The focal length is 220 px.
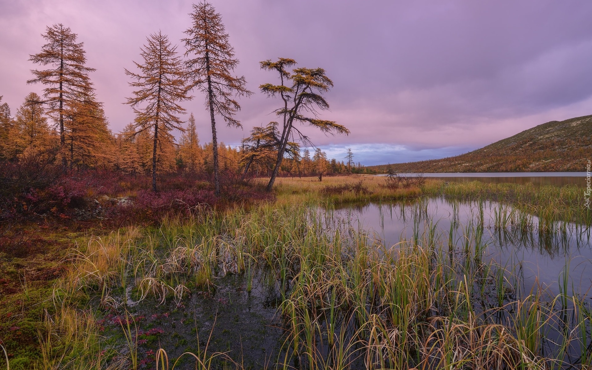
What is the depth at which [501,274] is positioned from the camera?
3980mm

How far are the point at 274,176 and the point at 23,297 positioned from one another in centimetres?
1639

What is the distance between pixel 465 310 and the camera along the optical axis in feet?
11.3

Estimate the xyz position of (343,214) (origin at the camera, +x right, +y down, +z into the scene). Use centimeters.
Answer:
(280, 170, 1262)

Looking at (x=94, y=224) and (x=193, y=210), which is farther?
(x=193, y=210)

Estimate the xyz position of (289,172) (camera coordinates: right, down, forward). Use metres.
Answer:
(-1.99, -4.03, 68.06)

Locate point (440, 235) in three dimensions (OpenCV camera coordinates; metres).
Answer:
(4.88, 1.69, 7.30)

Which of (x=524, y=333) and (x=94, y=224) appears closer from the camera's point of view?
(x=524, y=333)

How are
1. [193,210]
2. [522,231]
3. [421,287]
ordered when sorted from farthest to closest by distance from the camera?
1. [193,210]
2. [522,231]
3. [421,287]

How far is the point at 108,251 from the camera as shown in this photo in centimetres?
536

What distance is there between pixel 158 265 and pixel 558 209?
52.6 feet

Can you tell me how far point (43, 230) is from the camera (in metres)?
7.07

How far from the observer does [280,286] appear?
4832 mm

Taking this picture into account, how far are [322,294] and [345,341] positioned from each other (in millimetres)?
1006

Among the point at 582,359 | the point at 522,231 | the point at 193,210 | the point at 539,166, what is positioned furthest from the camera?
the point at 539,166

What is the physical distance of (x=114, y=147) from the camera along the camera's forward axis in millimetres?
33469

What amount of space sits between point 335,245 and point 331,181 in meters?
25.9

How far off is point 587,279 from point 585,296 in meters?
1.20

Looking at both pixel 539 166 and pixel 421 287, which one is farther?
pixel 539 166

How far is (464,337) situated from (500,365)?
61 cm

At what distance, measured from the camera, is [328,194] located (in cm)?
1766

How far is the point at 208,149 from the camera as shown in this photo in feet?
194

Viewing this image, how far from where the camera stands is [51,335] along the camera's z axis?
2.94 m
